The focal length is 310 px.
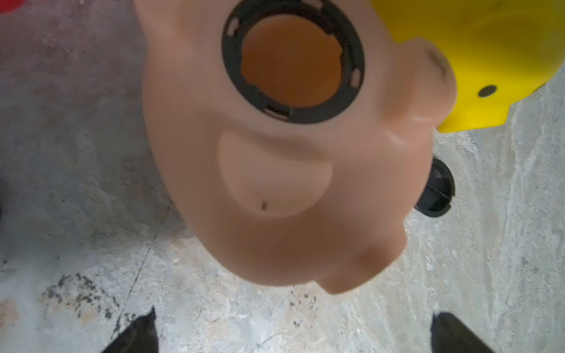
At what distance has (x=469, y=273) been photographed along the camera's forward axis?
22.6 centimetres

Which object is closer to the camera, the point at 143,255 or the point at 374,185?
the point at 374,185

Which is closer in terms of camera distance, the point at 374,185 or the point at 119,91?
the point at 374,185

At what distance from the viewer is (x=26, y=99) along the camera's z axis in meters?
0.151

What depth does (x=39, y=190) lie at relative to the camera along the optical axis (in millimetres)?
153

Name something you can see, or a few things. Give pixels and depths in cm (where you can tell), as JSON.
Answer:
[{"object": "peach pig", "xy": [288, 172], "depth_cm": 9.1}, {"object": "ring", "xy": [231, 47]}]

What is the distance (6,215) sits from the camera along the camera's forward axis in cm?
14.9

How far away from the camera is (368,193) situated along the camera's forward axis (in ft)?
0.321

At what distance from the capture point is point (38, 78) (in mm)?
153

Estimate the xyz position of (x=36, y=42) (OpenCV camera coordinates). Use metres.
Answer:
(-0.121, -0.062, 0.153)

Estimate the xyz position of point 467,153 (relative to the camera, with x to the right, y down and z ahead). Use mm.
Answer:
(139, -17, 229)

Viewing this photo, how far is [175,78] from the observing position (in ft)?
0.301

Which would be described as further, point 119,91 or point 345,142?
point 119,91

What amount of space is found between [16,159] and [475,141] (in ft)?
0.934

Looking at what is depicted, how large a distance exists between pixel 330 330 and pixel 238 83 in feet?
0.519

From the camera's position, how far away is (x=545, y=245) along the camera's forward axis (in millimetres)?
251

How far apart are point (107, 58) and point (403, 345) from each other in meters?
0.237
